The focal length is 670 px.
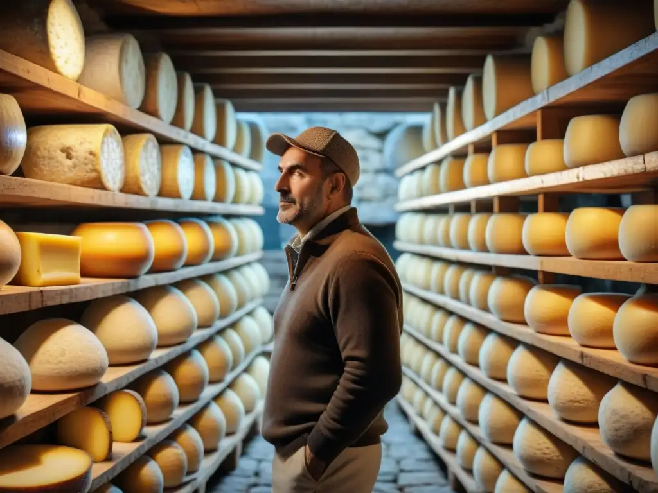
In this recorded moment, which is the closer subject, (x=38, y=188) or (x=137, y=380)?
(x=38, y=188)

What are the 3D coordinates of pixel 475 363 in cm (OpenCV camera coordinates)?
(80, 64, 365)

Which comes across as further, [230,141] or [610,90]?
[230,141]

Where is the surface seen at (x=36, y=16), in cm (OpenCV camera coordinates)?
(-90, -71, 205)

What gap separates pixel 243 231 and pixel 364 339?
296cm

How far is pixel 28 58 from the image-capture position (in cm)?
208

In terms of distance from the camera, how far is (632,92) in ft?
7.89

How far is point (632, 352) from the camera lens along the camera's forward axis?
6.75 feet

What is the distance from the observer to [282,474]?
203 centimetres

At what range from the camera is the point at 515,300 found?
3117mm

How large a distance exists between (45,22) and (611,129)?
6.30ft

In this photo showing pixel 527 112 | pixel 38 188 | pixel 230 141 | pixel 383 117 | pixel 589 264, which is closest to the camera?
pixel 38 188

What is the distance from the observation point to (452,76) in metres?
4.34

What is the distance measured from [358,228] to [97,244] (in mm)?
1069

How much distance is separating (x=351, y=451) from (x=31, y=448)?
40.8 inches

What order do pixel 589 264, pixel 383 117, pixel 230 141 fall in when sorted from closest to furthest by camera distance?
pixel 589 264
pixel 230 141
pixel 383 117

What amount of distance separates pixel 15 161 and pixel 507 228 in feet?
7.03

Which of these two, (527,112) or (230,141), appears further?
(230,141)

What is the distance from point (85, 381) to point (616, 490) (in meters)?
1.81

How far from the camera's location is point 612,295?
8.13 feet

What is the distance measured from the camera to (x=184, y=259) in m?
3.28

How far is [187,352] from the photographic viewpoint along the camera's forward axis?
3461 mm

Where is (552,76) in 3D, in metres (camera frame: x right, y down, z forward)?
(0.93, -0.71, 2.77)
